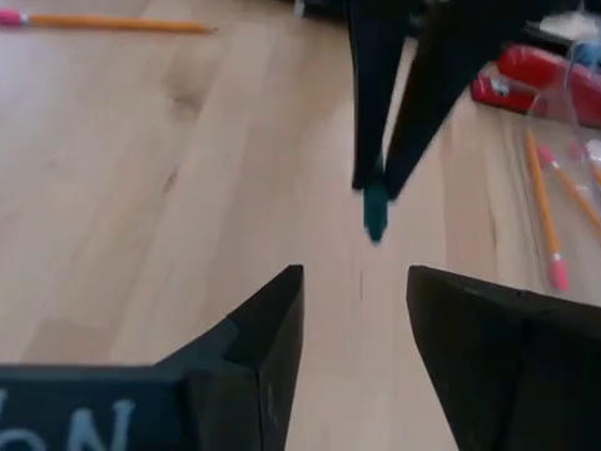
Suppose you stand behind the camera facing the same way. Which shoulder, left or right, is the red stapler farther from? Left
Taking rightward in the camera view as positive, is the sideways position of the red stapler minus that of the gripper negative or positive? Positive
